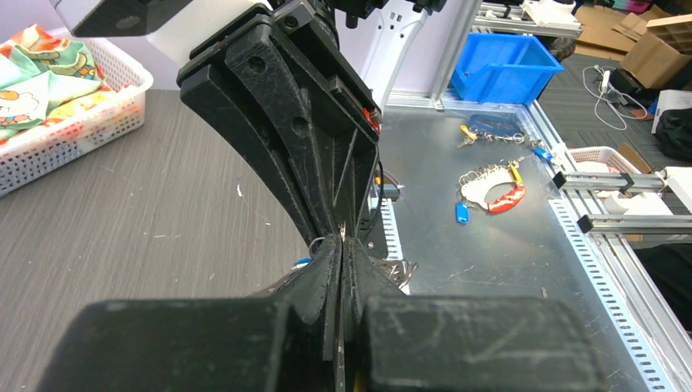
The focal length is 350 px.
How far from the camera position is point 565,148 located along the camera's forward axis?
0.821m

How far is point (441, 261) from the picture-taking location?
602mm

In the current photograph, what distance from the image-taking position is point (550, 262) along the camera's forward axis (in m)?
0.630

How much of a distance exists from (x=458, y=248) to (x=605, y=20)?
4.339m

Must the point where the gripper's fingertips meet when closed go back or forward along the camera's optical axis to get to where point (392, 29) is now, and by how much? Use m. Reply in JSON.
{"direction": "forward", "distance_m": 0.335}

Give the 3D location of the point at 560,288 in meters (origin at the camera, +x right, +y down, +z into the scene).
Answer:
(0.368, 0.155, 0.600)

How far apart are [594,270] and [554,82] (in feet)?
8.494

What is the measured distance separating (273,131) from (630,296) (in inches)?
28.18

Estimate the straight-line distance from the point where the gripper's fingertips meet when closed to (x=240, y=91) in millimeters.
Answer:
84

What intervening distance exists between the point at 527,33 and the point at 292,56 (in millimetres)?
1335

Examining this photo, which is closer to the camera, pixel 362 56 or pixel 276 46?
pixel 276 46

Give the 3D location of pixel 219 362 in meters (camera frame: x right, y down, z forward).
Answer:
(-0.011, 0.014, 0.031)

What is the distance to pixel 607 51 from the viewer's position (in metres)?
3.218

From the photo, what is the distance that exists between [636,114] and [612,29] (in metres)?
1.525

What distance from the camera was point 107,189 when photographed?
602 millimetres

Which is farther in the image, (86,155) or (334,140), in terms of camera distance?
(86,155)

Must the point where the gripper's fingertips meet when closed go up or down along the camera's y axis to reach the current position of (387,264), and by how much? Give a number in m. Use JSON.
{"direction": "down", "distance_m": 0.087}

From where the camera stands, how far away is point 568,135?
2.274m

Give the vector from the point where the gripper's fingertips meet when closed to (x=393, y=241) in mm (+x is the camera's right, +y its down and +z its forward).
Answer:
(86, 57, 465)

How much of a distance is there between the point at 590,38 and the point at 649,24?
78.1cm

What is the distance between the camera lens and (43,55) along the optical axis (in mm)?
646

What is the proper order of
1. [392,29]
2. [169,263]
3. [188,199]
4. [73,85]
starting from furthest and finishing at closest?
[73,85] → [188,199] → [169,263] → [392,29]

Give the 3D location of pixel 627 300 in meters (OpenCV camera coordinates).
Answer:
(0.485, 0.177, 0.601)

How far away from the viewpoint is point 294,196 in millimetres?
179

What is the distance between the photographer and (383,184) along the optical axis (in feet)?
2.264

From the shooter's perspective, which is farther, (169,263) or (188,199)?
(188,199)

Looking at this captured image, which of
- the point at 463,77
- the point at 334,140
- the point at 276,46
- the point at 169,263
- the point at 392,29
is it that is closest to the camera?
the point at 276,46
